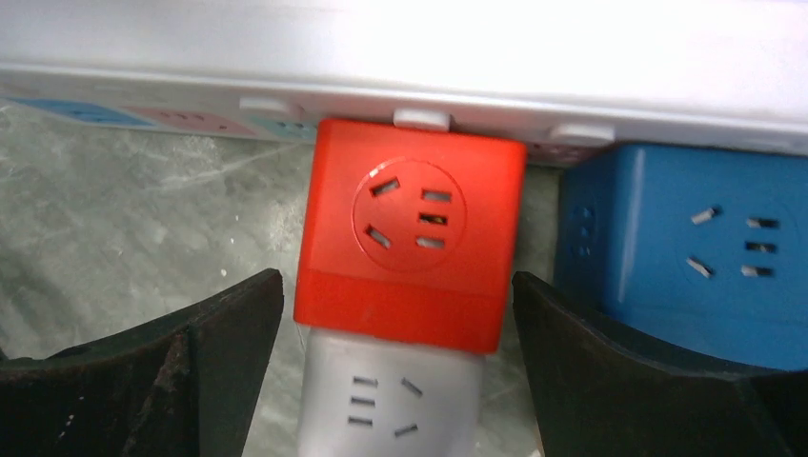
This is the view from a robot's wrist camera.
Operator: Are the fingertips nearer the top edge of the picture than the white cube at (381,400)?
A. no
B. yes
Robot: B. yes
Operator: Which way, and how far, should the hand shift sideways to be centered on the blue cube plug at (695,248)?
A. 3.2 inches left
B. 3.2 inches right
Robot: B. 3.2 inches right
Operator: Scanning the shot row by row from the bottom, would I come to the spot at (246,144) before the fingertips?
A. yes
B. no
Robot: B. no
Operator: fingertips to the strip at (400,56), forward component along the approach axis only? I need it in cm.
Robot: 0.9 centimetres
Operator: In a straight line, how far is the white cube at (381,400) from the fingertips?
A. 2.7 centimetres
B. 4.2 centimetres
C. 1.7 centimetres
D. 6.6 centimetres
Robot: B. 4.2 centimetres
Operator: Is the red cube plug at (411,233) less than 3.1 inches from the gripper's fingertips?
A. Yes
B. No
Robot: A. Yes
